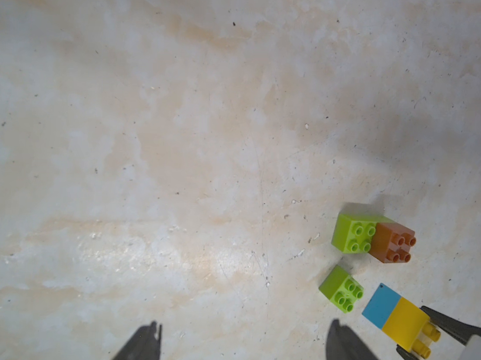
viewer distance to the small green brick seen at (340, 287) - 28.9 centimetres.
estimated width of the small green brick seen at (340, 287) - 3.7 centimetres.
